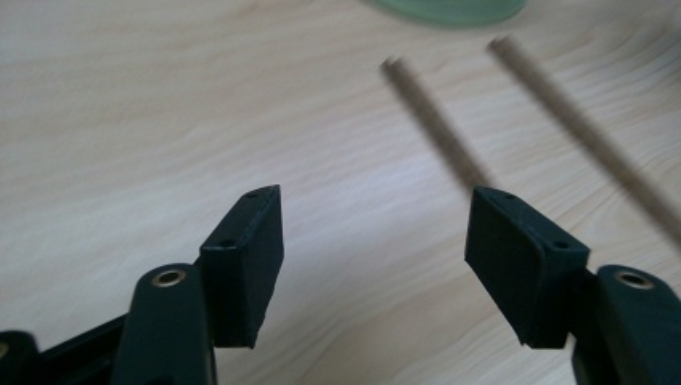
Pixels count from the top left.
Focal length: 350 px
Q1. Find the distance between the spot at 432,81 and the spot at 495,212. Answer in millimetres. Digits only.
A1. 150

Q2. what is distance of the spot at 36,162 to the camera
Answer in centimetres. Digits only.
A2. 16.0

